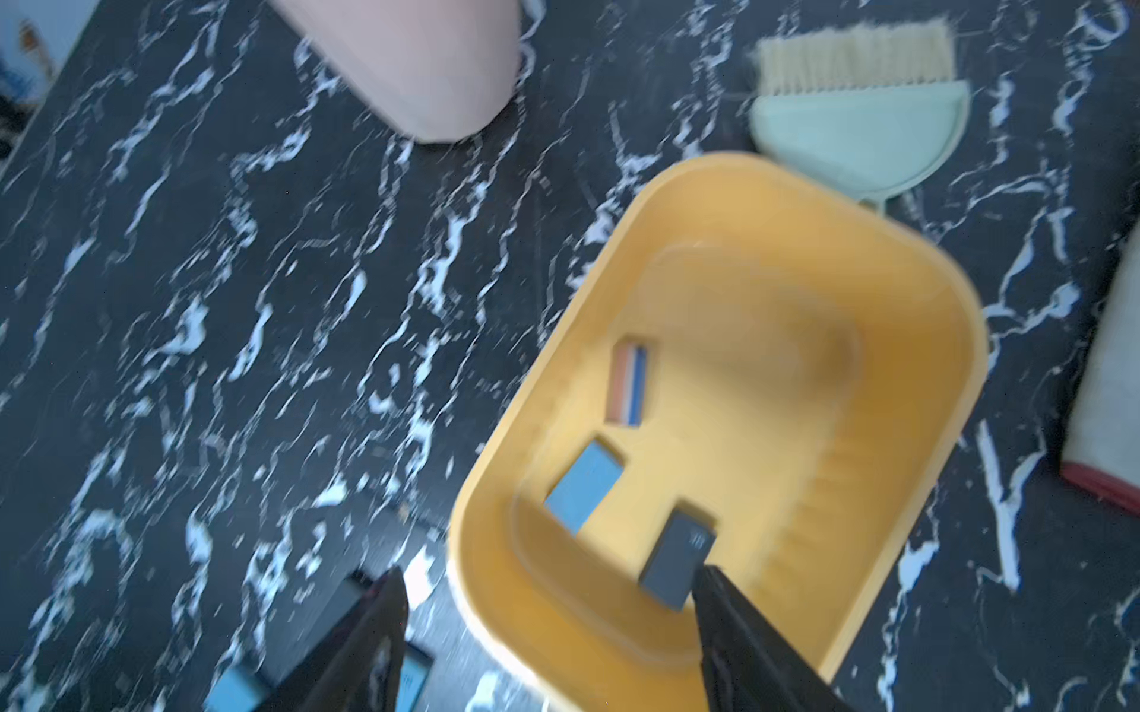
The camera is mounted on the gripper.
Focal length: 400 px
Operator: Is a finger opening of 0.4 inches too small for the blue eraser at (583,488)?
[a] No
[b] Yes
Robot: b
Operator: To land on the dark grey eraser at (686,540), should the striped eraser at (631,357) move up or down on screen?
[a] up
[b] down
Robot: b
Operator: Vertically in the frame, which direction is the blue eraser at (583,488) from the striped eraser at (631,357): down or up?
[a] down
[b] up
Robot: a
